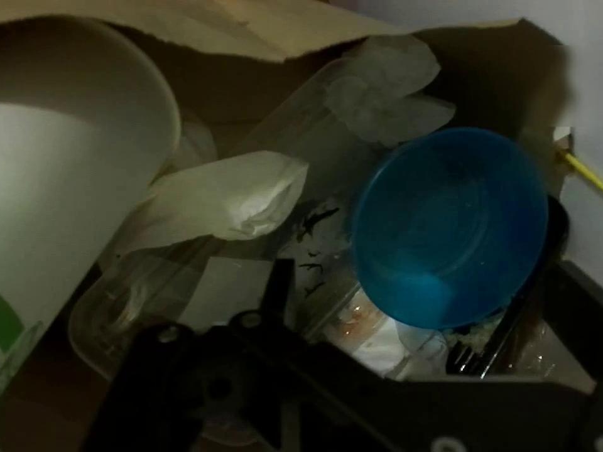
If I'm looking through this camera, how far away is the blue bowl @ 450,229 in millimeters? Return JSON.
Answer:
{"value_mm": 307}
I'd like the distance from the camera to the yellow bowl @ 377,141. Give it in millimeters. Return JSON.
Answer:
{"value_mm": null}
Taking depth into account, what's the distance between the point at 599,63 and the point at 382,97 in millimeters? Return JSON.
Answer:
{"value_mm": 115}
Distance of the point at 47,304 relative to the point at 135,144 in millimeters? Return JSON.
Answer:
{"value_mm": 72}
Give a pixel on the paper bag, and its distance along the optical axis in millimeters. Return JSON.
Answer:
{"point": [289, 34], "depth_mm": 177}
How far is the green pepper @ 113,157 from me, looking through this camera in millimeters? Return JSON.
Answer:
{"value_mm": null}
